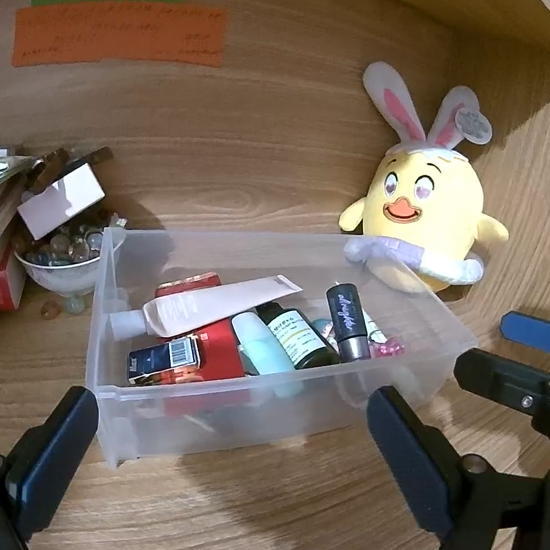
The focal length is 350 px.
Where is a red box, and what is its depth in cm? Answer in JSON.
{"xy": [219, 353], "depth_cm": 23.8}
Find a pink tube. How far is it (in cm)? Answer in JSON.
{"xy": [216, 304], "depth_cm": 25.8}
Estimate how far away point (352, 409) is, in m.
0.213
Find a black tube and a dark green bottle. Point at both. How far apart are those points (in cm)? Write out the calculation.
Black tube: at (348, 318), depth ≈ 25.7 cm
Dark green bottle: at (297, 338), depth ≈ 24.2 cm
Offset in the image plane ≈ 4.5 cm
Depth offset = 25.7 - 24.2 = 1.5 cm
Total distance = √(offset in the image plane² + depth offset²) = √(4.5² + 1.5²) = 4.7 cm
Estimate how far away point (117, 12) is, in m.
0.236
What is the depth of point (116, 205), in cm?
35.2
